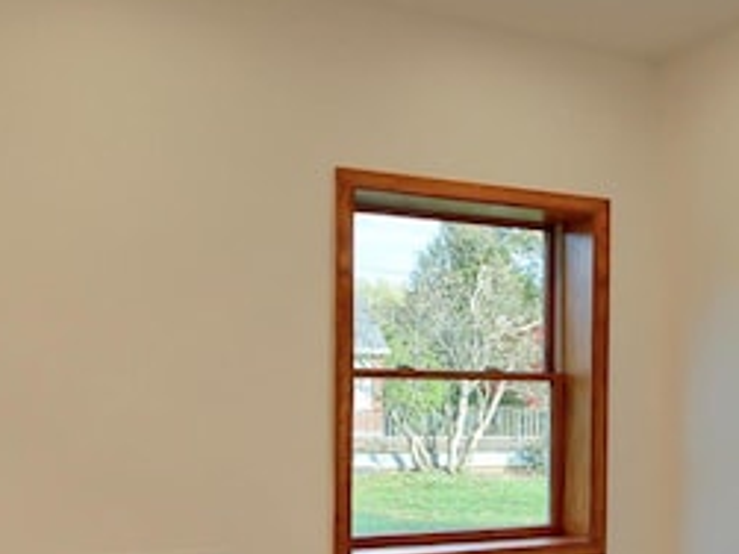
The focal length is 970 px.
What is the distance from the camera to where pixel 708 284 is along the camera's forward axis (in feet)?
11.4

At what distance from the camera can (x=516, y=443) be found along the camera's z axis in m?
3.76

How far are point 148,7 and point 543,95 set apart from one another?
54.6 inches

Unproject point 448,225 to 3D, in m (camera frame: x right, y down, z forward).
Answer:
(0.31, -0.19, 3.72)

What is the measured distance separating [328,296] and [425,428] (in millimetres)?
659

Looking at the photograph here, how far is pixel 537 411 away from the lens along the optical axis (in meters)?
3.80

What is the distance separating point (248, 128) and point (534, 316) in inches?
52.5

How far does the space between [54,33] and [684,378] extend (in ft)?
7.91

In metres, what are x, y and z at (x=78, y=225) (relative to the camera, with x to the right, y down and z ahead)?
(-0.84, -0.14, 3.11)

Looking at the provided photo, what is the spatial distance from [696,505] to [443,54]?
74.7 inches

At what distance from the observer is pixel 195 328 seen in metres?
3.18

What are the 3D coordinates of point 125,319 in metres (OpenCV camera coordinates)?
(-0.72, 0.14, 3.11)

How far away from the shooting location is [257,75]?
10.9 ft

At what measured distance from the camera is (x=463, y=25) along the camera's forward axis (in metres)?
3.58

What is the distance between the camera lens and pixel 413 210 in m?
3.66

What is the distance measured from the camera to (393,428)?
11.6 feet

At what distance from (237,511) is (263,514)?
9 centimetres

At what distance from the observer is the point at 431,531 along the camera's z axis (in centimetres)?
357
